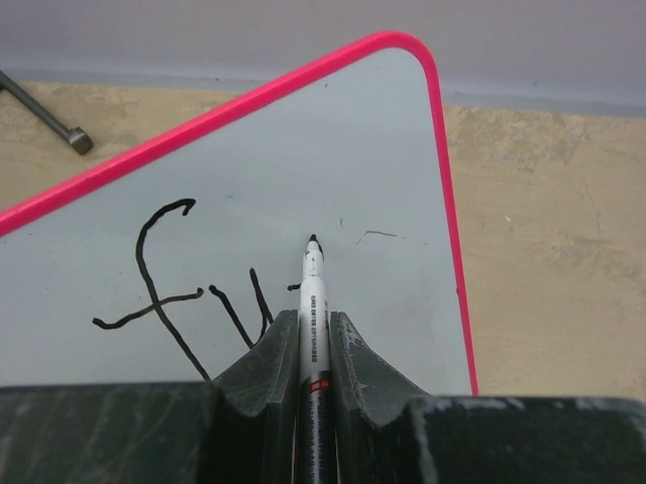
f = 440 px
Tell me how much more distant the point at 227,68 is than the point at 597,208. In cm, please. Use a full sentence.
How much farther the point at 227,68 is than the point at 597,208 from the camera: 10.0 cm.
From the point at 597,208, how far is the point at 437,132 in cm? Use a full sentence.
A string stretched from the point at 597,208 to the point at 437,132 would measure 33.1 cm.
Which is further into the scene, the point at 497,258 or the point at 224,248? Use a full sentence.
Between the point at 497,258 and the point at 224,248, the greater distance from the camera belongs to the point at 497,258.
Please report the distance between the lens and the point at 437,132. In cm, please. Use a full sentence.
The camera sees the point at 437,132 at a depth of 19.6 cm.
